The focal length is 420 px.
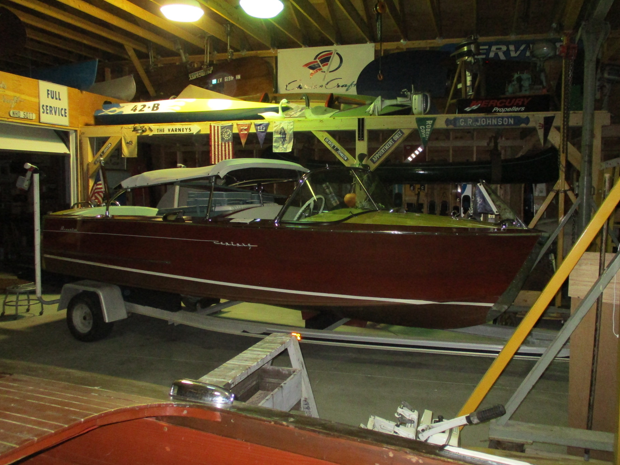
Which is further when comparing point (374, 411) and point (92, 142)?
point (92, 142)

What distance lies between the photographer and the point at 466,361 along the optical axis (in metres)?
3.87

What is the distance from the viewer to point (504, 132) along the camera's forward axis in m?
7.48

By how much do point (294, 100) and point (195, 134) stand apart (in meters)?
1.79

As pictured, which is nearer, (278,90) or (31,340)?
(31,340)

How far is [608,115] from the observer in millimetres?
4615

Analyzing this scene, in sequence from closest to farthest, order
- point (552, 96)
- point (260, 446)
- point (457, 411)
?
point (260, 446) → point (457, 411) → point (552, 96)

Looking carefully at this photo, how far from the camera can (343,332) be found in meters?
3.72

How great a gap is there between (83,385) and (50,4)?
8096 mm

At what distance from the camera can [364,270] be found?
3.28 metres

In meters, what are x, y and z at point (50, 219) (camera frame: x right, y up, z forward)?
(-3.09, 0.16, 5.02)

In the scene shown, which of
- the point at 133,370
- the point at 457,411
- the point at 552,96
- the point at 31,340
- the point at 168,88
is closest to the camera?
the point at 457,411

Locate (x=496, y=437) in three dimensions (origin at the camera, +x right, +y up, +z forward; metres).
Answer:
(1.04, -1.14, 2.33)

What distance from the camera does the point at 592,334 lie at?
2310mm

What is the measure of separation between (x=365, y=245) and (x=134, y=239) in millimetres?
2432

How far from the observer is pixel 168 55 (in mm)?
9176

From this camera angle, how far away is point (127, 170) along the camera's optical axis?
904 centimetres

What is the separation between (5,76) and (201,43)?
10.8ft

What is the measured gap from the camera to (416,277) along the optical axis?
317 cm

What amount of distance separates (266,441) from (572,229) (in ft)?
16.5

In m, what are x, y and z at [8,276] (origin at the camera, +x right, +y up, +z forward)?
(-5.57, -0.80, 7.83)

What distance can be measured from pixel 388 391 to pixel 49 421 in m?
2.43

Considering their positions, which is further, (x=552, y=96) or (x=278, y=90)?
(x=278, y=90)
